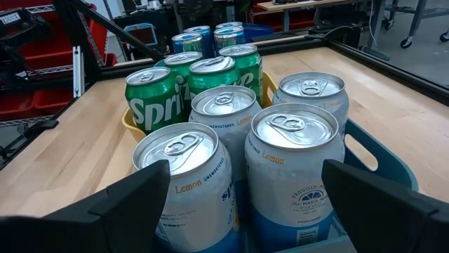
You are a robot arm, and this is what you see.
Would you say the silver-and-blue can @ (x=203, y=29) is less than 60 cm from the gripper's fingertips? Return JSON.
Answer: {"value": true}
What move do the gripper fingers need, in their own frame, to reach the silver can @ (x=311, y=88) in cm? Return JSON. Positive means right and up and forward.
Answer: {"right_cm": 6.2, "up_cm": 2.0, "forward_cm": 9.4}
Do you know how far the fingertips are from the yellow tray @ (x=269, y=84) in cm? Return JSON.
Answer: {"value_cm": 24.0}
